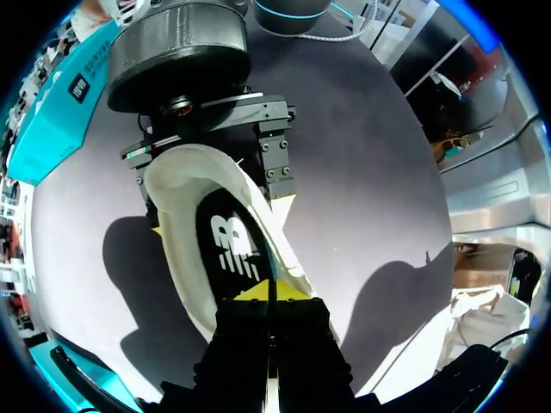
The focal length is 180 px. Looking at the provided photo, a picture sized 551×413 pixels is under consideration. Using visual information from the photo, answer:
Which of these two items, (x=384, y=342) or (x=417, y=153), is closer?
(x=384, y=342)

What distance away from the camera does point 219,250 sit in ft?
0.48

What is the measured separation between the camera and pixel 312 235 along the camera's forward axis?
0.618 feet

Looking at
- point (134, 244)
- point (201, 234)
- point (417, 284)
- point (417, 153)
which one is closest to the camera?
point (201, 234)

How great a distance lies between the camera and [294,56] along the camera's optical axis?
23.4 centimetres

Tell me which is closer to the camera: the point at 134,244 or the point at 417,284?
the point at 134,244

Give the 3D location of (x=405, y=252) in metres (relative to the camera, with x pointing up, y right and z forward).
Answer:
(-0.057, 0.179, 0.197)

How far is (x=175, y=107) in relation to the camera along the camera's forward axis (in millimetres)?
63

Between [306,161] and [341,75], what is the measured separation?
0.20 meters

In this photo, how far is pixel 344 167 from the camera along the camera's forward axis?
205mm

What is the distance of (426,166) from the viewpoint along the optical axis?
22.6 centimetres

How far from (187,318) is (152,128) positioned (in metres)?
0.19

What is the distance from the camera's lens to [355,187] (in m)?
0.20

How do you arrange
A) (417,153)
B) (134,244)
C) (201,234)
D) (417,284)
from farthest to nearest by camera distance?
(417,153) > (417,284) > (134,244) > (201,234)

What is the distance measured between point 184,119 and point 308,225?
0.502 ft

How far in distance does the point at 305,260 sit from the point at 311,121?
0.555 feet

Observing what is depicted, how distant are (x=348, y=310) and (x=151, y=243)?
0.788 ft

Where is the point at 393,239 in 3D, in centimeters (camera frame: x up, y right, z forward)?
(-3.7, 15.6, 19.8)

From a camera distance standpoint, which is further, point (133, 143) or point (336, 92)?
point (336, 92)

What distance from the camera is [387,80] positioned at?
25.5cm

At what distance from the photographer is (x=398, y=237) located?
0.654 feet

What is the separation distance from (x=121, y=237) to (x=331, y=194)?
0.850ft

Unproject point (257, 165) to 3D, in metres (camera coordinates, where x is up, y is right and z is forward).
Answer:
(0.050, -0.017, 0.195)
